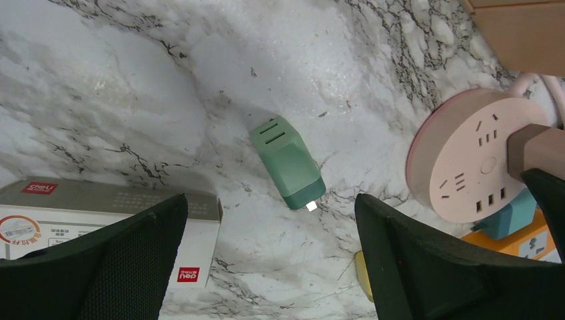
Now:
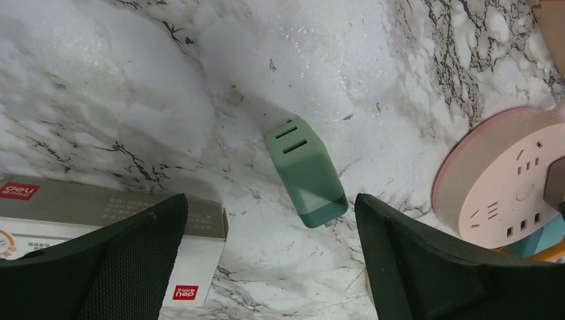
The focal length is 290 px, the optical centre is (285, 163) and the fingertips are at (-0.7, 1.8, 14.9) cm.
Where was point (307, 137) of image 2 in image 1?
[286, 130]
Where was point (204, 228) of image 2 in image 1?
[201, 213]
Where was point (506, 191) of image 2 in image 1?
[470, 162]
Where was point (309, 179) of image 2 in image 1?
[289, 165]
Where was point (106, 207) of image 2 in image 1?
[115, 198]
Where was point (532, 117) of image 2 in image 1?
[485, 93]
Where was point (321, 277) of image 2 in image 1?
[313, 267]
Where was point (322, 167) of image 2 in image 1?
[299, 152]
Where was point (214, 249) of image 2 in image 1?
[211, 231]
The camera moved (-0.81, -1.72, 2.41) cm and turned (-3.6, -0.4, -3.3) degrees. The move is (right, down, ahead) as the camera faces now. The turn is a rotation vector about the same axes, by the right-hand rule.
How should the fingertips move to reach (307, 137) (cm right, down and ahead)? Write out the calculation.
Same point in image 1: (286, 130)
Lens distortion: small
With the camera's turn undone = (286, 130) rotated by (3.6, 0.4, 3.3) degrees = (290, 112)
Parallax in y = 112 - 137 = -25 px
Pixels from centre = 112 - 163 = -51 px
Depth = (focal length * move down - pixels from centre * move ahead) / parallax = (290 * (-1.72) - (-51) * 2.41) / (-25) = (-498.8 - (-122.91)) / (-25) = -375.89 / (-25) = 15.0 cm
Right of the camera = (x - centre x) * depth / focal length = (307 - 285) * 15.0 / 290 = 1.1 cm
Down from the camera = (y - centre y) * depth / focal length = (137 - 163) * 15.0 / 290 = -1.3 cm
From the fingertips = (right, down, depth) - fingertips = (1.1, -1.3, 15.0) - (-0.7, 1.8, 14.9) = (1.8, -3.1, 0.1) cm
Between the fingers? no
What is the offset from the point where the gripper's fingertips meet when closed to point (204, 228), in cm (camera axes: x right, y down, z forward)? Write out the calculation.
Same point in image 1: (201, 213)
Lens distortion: small
With the camera's turn undone = (201, 213) rotated by (3.6, 0.4, 3.3) degrees = (202, 190)
Parallax in y = 190 - 228 = -38 px
Pixels from centre = 190 - 163 = 27 px
Depth = (focal length * move down - pixels from centre * move ahead) / parallax = (290 * (-1.72) - 27 * 2.41) / (-38) = (-498.8 - 65.07) / (-38) = -563.87 / (-38) = 14.8 cm
Right of the camera = (x - centre x) * depth / focal length = (204 - 285) * 14.8 / 290 = -4.1 cm
Down from the camera = (y - centre y) * depth / focal length = (228 - 163) * 14.8 / 290 = 3.3 cm
From the fingertips = (right, down, depth) - fingertips = (-4.1, 3.3, 14.8) - (-0.7, 1.8, 14.9) = (-3.4, 1.5, -0.1) cm
Between the fingers? maybe
